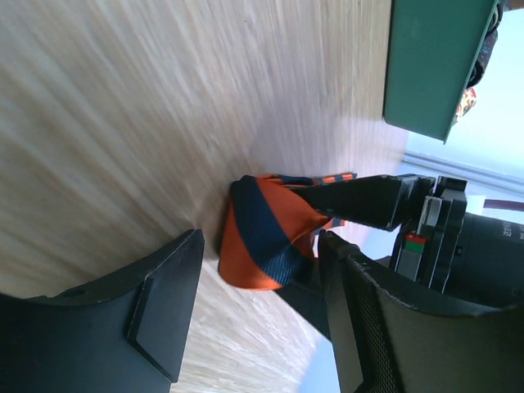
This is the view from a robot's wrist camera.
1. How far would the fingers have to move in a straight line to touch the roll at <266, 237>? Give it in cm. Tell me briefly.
The gap from the gripper tips to the roll at <266, 237> is around 0.4 cm.
